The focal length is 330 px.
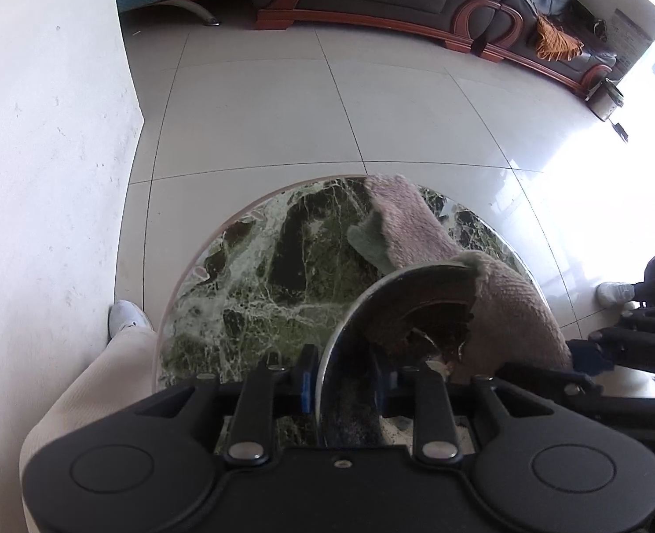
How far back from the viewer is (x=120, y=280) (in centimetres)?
82.6

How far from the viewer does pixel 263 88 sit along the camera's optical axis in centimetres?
123.7

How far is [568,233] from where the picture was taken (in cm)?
121.3

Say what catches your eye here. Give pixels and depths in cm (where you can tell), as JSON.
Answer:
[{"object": "white shoe", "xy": [127, 319]}, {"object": "dark sofa", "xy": [402, 1], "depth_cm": 135.8}, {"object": "metal bin", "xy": [605, 100]}, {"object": "round green marble table", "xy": [257, 292], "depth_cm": 18.5}, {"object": "towel", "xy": [415, 226]}, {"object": "white wall", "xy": [49, 173]}]

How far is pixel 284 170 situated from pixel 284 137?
16.1 centimetres

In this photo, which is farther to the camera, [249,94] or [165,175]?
[249,94]

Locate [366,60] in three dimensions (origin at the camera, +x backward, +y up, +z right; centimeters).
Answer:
(-147.4, 109.0, 19.0)

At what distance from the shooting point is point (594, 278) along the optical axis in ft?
3.750

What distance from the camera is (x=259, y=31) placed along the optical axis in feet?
4.817

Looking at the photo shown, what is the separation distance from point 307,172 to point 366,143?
27.9 cm

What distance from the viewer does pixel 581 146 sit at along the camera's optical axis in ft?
5.371

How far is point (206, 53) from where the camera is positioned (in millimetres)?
1316

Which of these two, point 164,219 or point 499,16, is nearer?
point 164,219

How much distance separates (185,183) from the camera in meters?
0.984

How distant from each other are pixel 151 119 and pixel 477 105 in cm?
159.1

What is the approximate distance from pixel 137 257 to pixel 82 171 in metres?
0.315

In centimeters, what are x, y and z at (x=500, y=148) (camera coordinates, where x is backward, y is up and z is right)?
(-135.2, 58.0, 82.6)
